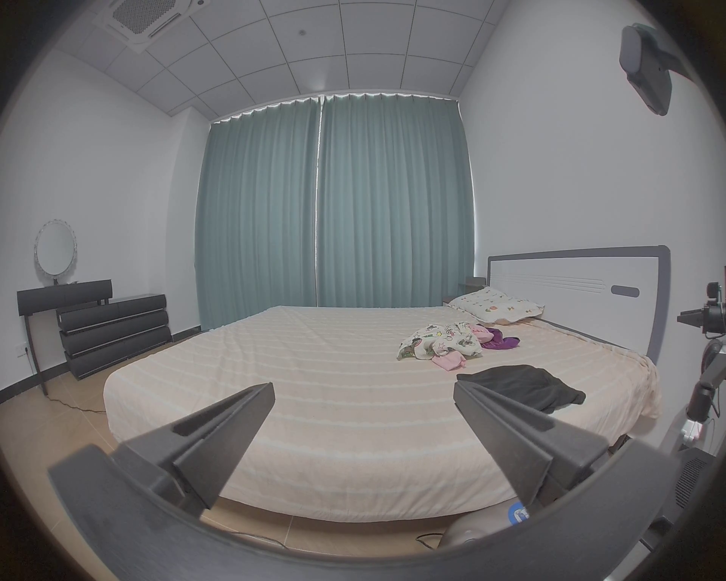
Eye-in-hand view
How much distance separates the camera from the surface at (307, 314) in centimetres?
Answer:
It's roughly 143 cm from the lens.
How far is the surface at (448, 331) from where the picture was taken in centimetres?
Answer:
Roughly 75 cm.
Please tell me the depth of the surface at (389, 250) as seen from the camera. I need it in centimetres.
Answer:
197 cm from the camera.
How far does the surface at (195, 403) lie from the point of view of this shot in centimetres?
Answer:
The depth is 36 cm.
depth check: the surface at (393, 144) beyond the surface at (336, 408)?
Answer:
yes
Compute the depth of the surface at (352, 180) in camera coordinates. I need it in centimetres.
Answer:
189 cm, roughly.
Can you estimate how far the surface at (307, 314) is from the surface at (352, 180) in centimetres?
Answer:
Roughly 144 cm in a straight line.
